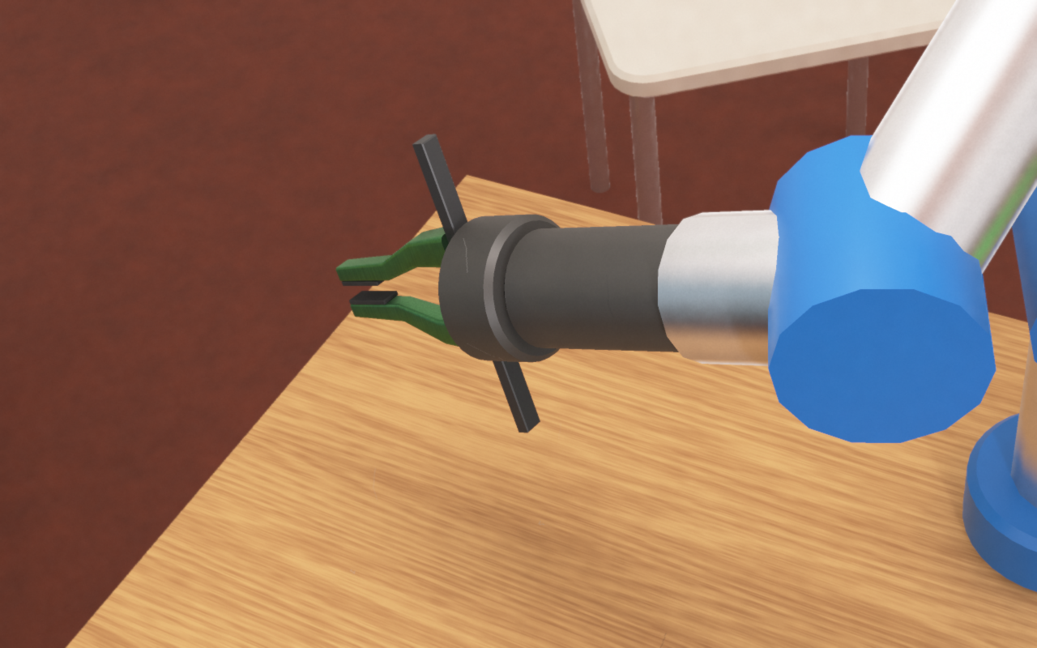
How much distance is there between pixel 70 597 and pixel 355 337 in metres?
1.184

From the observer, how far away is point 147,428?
217.7 centimetres

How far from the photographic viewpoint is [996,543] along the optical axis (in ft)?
2.482

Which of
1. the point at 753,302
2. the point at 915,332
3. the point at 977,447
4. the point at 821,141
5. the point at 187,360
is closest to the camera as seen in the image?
the point at 915,332

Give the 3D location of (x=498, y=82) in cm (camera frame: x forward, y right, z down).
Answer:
(265.4, -3.1, -38.1)

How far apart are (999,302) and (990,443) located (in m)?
1.455

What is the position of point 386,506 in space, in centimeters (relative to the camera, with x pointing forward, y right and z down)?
(84.0, -6.6, 9.1)

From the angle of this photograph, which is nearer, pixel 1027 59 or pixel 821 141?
pixel 1027 59

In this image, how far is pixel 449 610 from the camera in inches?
31.09

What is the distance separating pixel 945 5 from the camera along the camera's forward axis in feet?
6.145

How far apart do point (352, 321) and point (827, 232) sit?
1.475ft

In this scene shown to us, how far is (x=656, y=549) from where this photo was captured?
0.803 meters

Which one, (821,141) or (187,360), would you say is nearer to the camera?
(187,360)

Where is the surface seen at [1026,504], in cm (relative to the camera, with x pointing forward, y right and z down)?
(75.4, 22.7, 8.1)

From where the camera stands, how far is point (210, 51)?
9.208ft

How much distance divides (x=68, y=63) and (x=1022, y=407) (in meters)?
2.356

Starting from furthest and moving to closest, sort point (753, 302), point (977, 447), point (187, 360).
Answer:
1. point (187, 360)
2. point (977, 447)
3. point (753, 302)

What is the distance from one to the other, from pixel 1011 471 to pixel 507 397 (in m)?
0.241

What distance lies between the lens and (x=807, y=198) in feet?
1.820

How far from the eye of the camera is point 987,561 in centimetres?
77.0

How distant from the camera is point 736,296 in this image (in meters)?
0.565

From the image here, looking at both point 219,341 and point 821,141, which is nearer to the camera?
point 219,341

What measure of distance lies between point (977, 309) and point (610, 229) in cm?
15.2
